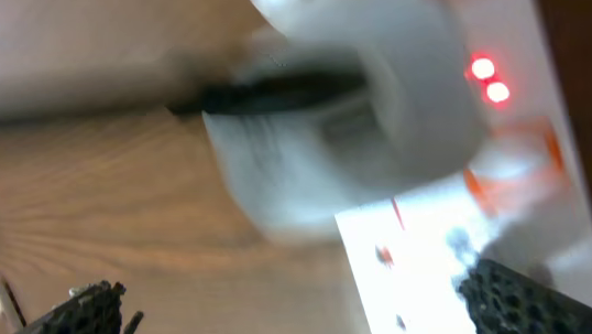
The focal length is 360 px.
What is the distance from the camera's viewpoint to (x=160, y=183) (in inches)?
8.37

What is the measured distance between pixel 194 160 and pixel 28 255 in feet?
1.069

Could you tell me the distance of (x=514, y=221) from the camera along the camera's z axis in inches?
3.73

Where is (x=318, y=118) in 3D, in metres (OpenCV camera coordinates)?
(0.005, -0.010, 0.076)

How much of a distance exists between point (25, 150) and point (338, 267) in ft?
1.061

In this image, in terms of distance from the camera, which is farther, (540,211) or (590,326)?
(540,211)

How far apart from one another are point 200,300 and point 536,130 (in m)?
0.195

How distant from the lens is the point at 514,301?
77mm

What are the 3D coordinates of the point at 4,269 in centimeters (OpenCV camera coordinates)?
(-37.8, 13.3, 44.5)

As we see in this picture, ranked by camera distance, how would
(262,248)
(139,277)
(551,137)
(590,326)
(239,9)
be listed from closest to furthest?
1. (590,326)
2. (551,137)
3. (239,9)
4. (262,248)
5. (139,277)

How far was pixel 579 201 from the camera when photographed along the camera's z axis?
0.295ft

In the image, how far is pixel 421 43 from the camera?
0.070 meters

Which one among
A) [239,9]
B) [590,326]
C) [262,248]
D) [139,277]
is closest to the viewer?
[590,326]

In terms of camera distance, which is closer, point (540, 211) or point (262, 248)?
point (540, 211)

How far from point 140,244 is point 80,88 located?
0.116 metres

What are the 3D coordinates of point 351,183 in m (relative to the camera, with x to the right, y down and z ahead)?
(0.012, 0.004, 0.078)

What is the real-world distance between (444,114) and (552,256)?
0.054 metres

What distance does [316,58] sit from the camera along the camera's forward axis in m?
0.074

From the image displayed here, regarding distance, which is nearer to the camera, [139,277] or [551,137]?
[551,137]

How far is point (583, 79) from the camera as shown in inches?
3.80

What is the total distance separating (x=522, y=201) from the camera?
0.307ft

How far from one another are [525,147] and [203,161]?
0.472ft

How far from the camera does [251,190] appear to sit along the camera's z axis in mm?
93
